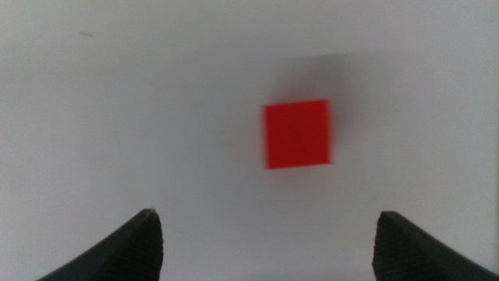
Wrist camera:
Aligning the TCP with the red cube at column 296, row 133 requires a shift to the right.
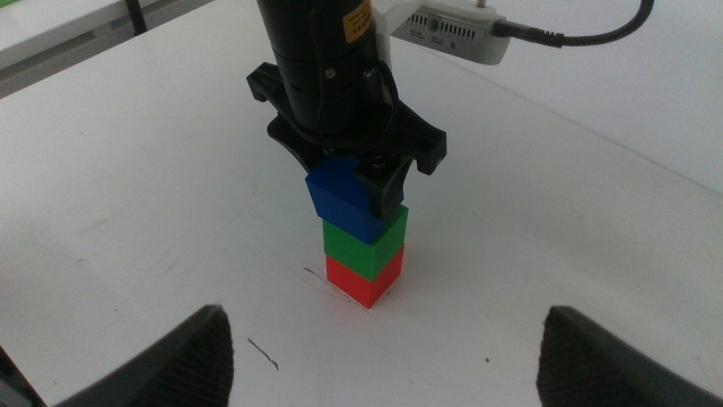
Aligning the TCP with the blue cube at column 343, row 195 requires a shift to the left.
